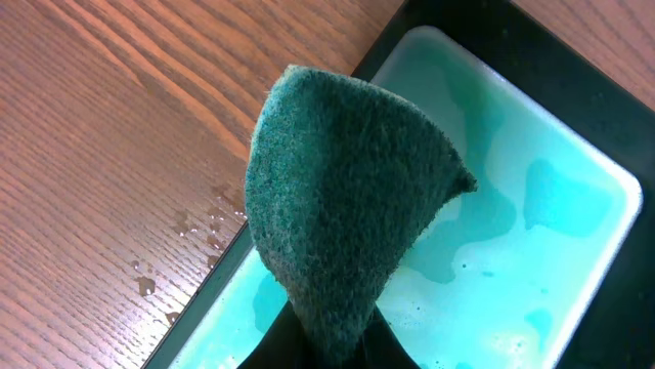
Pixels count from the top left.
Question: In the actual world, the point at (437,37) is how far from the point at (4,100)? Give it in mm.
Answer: 226 millimeters

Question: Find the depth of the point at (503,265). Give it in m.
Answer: 0.183 meters

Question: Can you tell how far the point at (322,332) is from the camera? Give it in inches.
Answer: 2.7 inches

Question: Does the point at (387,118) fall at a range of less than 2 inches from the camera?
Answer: No

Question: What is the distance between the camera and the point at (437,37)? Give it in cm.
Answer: 18.4 centimeters

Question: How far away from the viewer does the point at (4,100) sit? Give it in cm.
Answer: 16.3 centimeters

